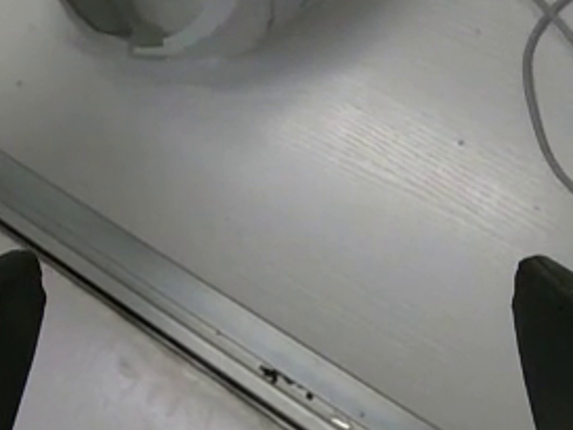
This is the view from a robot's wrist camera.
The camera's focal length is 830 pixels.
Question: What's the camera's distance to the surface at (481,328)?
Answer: About 42.2 centimeters.

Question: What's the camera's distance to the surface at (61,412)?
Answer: About 50.5 centimeters.

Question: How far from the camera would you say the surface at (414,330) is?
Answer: About 43.5 centimeters.

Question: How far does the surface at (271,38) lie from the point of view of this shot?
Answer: About 48.8 centimeters.

